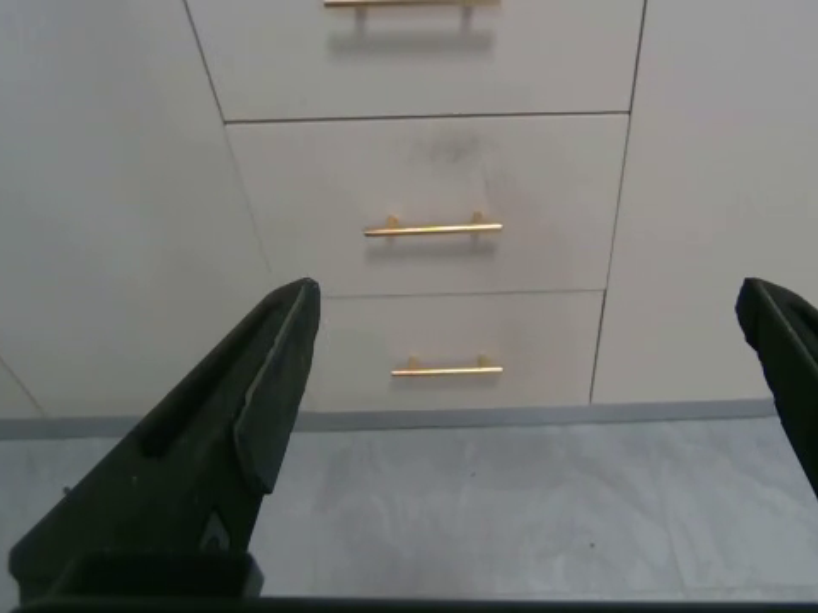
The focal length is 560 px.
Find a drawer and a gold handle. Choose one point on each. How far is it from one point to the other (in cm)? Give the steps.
Drawer: at (525, 57), depth ~ 51.3 cm
Gold handle: at (481, 227), depth ~ 60.5 cm
Gap across the image ~ 15.0 cm
Depth gap = 60.5 - 51.3 = 9.2 cm
Straight-line distance = sqrt(gap across the image**2 + depth gap**2) = sqrt(15.0**2 + 9.2**2) = 17.6 cm
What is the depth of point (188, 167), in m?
0.566
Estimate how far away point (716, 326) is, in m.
0.742
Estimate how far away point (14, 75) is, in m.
0.506
